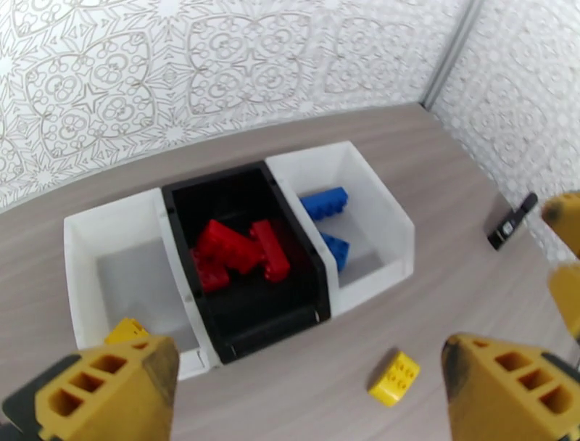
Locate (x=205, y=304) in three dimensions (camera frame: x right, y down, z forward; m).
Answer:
(-0.081, 0.076, 0.227)

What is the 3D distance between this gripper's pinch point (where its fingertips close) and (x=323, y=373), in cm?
23.0

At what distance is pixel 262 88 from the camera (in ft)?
1.507

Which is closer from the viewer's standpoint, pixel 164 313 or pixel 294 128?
pixel 164 313

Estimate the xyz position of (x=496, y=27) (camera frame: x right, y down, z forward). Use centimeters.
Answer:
(42.6, -40.8, 45.9)

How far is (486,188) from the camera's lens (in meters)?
0.532

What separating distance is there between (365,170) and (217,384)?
295 millimetres

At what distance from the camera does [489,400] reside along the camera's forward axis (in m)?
0.057

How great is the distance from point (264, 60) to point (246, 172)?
210 millimetres

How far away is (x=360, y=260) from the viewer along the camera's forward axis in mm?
375

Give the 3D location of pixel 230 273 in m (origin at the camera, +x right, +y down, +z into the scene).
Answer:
(-0.084, 0.070, 0.329)

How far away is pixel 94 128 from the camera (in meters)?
0.341

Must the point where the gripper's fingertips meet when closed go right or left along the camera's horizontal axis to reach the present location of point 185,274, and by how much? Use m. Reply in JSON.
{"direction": "left", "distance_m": 0.104}

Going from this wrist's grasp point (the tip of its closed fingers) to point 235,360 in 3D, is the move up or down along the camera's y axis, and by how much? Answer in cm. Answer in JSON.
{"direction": "down", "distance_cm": 9.2}

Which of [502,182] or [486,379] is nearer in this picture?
[486,379]

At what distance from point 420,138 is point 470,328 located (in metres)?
0.383

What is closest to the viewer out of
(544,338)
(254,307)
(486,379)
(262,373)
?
(486,379)

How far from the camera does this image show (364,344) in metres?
0.312

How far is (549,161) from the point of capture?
1.523 feet

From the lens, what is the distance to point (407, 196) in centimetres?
46.2

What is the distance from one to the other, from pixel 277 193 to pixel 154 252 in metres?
0.163

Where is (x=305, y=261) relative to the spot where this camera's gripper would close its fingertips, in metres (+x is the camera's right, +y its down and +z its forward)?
(-0.002, 0.000, 0.197)

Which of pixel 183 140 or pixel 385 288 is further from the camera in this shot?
pixel 183 140

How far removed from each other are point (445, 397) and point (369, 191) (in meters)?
0.281

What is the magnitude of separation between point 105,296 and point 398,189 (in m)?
0.442

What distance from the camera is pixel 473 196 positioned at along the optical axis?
1.655 feet

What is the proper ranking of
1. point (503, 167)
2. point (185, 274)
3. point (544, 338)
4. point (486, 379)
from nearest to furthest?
point (486, 379) < point (185, 274) < point (544, 338) < point (503, 167)
